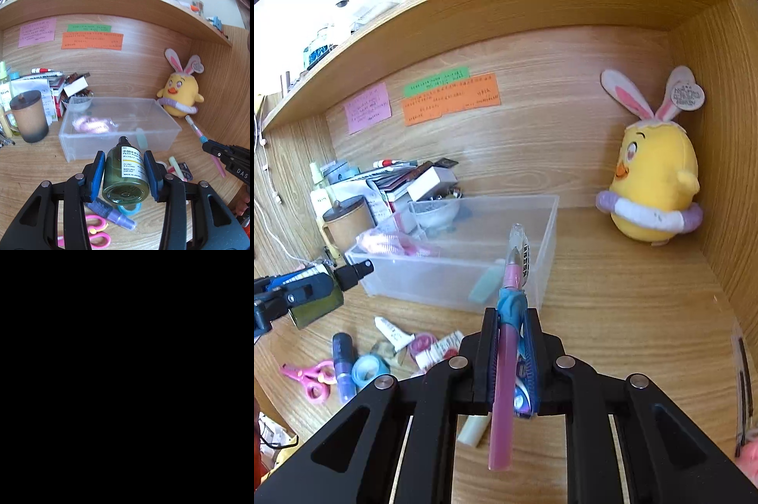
I'm trying to figure out if the spot at pixel (497, 151) or the yellow chick plush @ (656, 175) is closer to the camera. Which? Answer: Closer: the yellow chick plush @ (656, 175)
Is the spot at pixel (655, 253) more than 30 inches from where the picture was taken? Answer: No
How far away from the viewer does the spot at pixel (576, 249) sit? Answer: About 12.9 inches.
Find the distance between the spot at pixel (348, 126) and the camera. Answer: Maybe 17.3 inches.
Which is closest to the camera between the spot at pixel (545, 70) and the spot at pixel (418, 272)? Answer: Going with the spot at pixel (418, 272).
